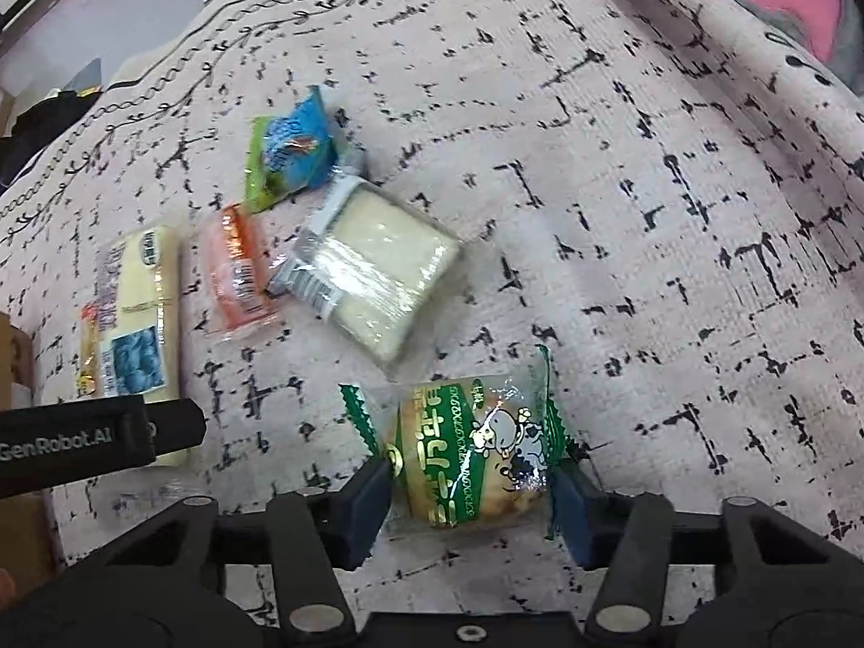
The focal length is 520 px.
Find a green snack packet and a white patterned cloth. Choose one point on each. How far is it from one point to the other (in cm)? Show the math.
Green snack packet: at (474, 448), depth ≈ 13.6 cm
White patterned cloth: at (761, 309), depth ≈ 16.8 cm
Offset in the image plane ≈ 11.1 cm
Depth offset = 16.8 - 13.6 = 3.2 cm
Distance = √(offset in the image plane² + depth offset²) = √(11.1² + 3.2²) = 11.6 cm
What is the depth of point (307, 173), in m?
0.213
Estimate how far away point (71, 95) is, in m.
0.799
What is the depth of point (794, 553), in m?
0.070
